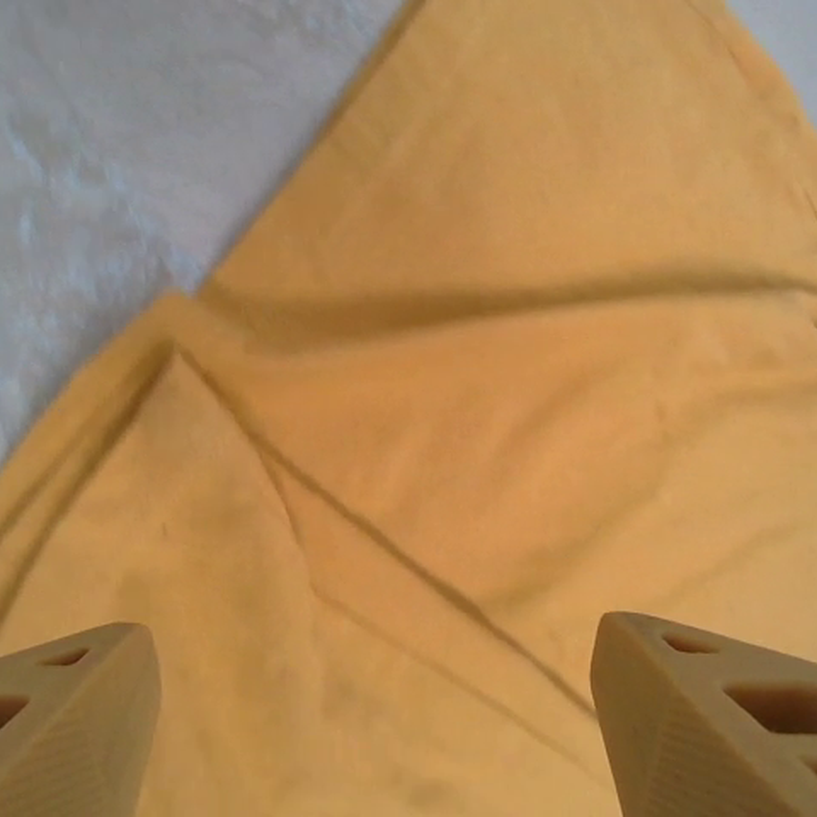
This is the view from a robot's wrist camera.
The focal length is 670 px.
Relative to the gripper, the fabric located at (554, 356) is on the right.
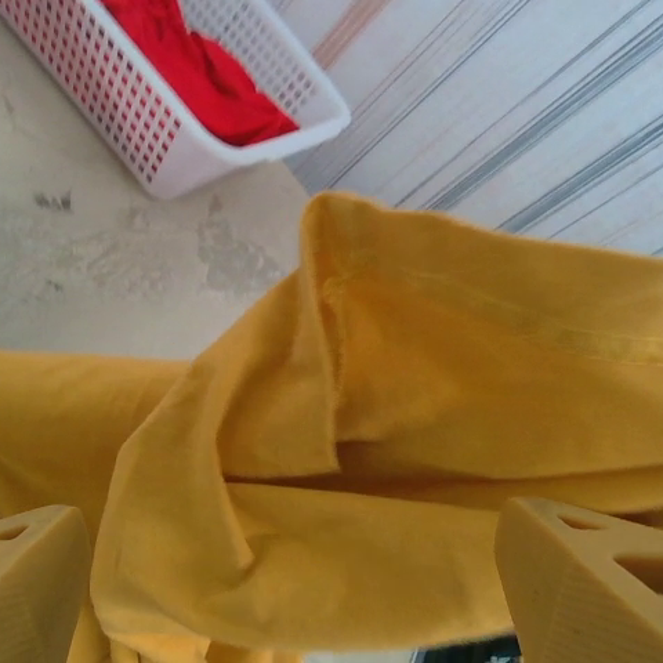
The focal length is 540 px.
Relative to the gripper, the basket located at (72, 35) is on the left.
